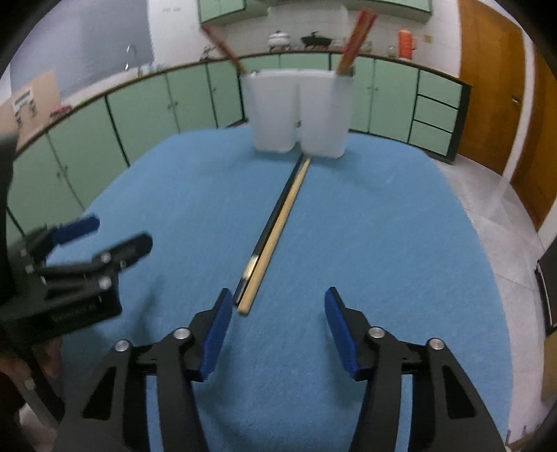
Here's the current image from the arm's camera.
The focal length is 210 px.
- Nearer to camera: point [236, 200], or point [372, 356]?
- Point [372, 356].
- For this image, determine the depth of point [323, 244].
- About 0.169 m.
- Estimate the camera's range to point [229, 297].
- Maybe 0.114 m.
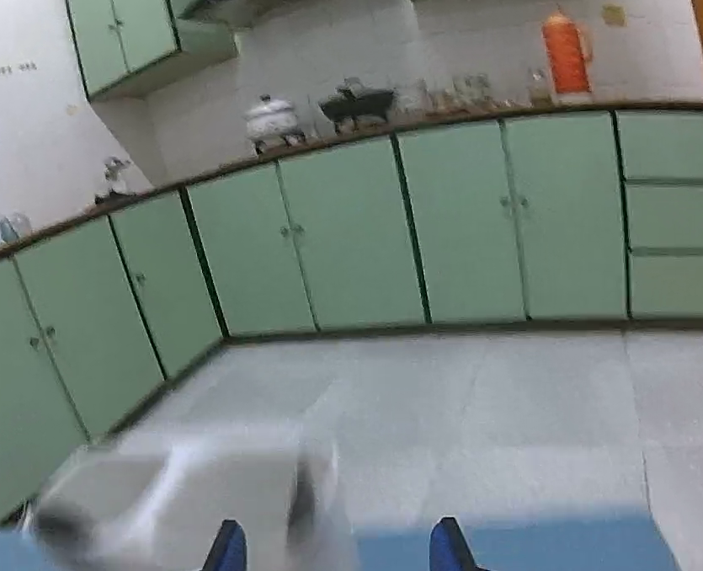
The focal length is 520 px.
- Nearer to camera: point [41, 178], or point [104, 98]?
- Point [41, 178].
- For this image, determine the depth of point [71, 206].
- About 2.107 m.
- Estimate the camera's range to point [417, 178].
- Maybe 1.714 m.
